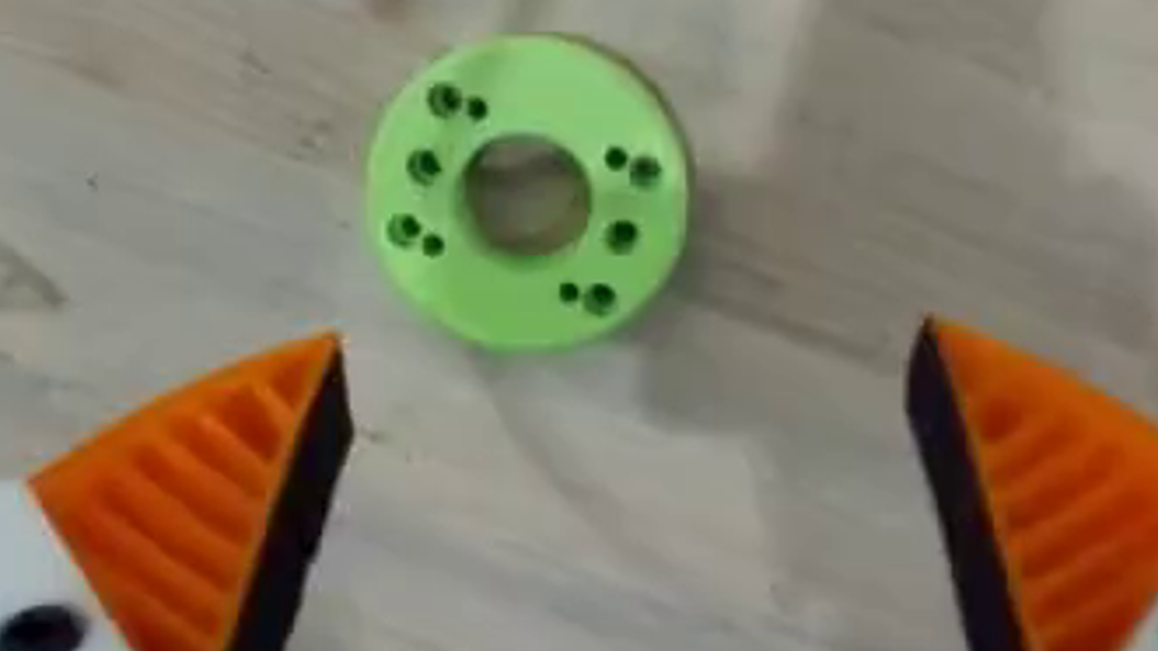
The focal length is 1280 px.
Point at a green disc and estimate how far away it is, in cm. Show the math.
Location: (526, 194)
Edge pixels: (369, 192), (687, 192)
Size in the image = 687 - 369 = 318 px
Physical size ≈ 8.7 cm
Depth = focal length * physical size / size in the image = 1280 * 8.7 / 318 = 35.0 cm
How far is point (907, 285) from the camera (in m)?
0.365
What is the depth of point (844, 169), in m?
0.358
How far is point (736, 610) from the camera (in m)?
0.398
